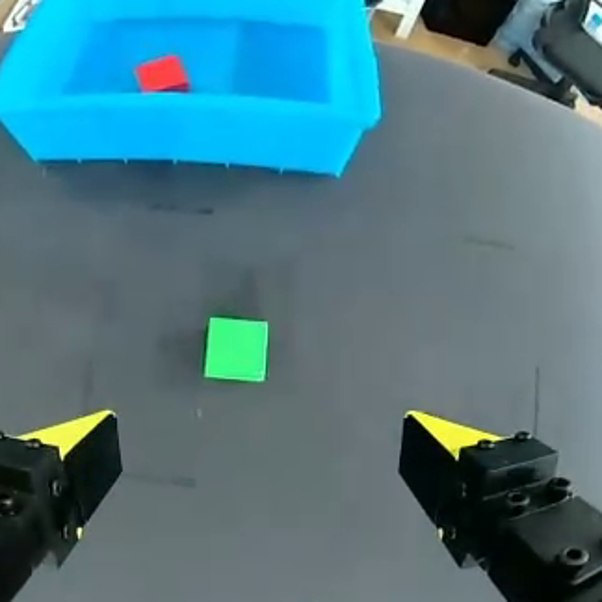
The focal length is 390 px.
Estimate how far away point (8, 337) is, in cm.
20.0
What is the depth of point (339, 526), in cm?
19.4
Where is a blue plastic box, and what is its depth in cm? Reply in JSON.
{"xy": [179, 127], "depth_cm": 20.0}
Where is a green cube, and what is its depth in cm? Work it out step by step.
Pixel: (238, 352)
Endpoints: (204, 347), (267, 352)
Apparent size = sqrt((267 - 204)**2 + (352 - 347)**2) = 63 px
Actual size ~ 3.0 cm
Depth = focal length * actual size / apparent size = 390 * 3.0 / 63 = 18.6 cm
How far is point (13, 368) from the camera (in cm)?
19.6
